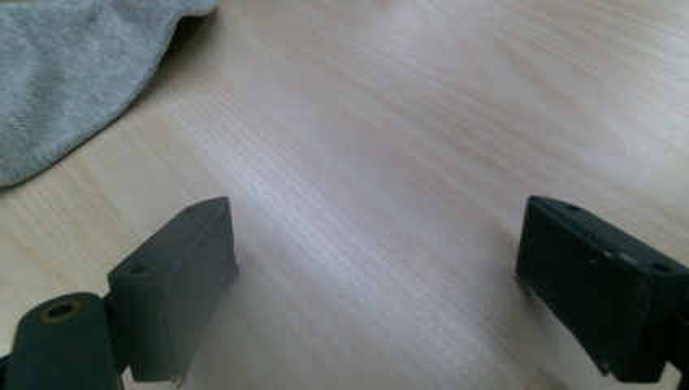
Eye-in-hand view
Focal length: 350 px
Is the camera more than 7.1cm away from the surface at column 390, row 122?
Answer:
yes
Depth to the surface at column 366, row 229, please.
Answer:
0.107m or so.
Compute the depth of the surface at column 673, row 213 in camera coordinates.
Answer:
The surface at column 673, row 213 sits about 0.107m away.
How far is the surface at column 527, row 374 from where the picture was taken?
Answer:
0.088m.
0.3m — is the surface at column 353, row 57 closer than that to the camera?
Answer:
yes
